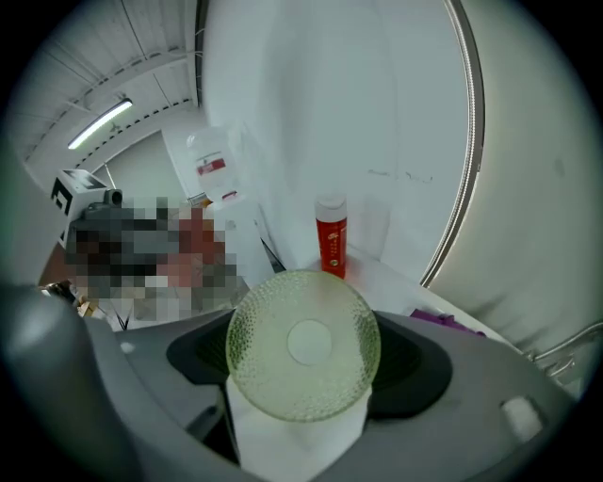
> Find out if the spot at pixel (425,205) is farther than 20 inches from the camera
no
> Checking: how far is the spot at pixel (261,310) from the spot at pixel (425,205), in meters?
Somewhere around 0.256 meters.
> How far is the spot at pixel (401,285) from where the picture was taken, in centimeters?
The camera is 26.6 centimeters from the spot at pixel (401,285).
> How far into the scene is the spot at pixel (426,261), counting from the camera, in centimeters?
Maybe 20.8 centimeters.
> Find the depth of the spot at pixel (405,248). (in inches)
9.4 inches or so.
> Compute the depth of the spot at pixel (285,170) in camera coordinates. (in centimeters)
I'd estimate 50.8 centimeters.
